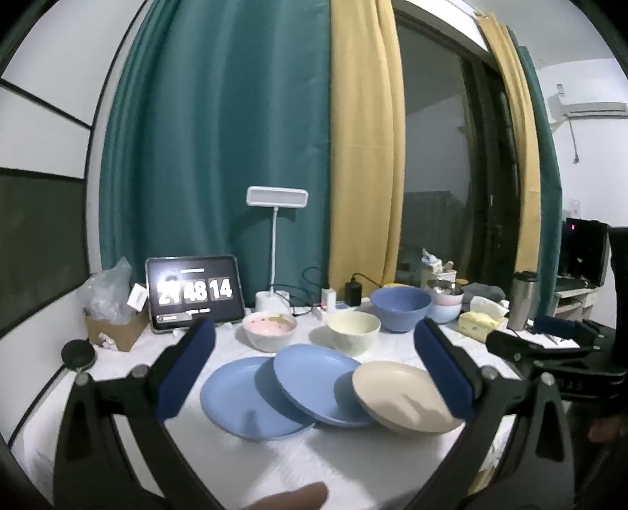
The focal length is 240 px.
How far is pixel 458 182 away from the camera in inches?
53.81

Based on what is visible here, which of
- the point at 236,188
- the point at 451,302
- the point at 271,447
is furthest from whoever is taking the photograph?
the point at 236,188

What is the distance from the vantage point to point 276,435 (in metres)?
0.24

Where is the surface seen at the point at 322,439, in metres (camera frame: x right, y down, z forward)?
(0.013, 0.248, 0.251)

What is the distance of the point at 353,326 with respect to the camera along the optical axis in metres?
0.55

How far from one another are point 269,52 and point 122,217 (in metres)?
0.64

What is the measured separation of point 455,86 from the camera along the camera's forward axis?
120.1 cm

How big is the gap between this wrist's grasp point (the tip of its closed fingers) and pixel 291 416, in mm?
254

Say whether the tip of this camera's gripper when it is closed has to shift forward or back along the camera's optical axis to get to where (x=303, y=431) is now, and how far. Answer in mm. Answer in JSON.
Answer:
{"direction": "forward", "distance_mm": 123}

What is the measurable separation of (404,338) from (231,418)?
43.9 centimetres

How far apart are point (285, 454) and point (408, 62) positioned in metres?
2.08

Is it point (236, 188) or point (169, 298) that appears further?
point (236, 188)

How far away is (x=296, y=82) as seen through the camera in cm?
58.3

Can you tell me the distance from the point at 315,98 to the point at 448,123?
3.978ft

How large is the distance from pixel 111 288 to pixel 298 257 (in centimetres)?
50.4

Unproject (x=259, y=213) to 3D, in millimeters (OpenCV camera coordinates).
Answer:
(-143, -106, 630)

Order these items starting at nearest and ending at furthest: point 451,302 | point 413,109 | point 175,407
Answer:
point 175,407, point 451,302, point 413,109

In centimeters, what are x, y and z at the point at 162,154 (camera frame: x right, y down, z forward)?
(-39.7, -26.1, 51.0)

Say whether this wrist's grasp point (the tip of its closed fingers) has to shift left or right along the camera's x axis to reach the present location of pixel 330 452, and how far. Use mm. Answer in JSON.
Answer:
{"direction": "right", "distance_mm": 23}

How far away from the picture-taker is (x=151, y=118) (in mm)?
476

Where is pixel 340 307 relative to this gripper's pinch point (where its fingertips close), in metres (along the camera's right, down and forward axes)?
(0.079, 0.122, 0.549)

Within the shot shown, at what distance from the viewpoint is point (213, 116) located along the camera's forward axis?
0.55 metres

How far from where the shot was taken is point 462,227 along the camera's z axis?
56.03 inches

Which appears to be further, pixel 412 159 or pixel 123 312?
pixel 412 159

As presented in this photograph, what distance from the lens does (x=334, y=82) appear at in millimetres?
596

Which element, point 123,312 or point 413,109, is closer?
point 123,312

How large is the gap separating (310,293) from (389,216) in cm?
33.5
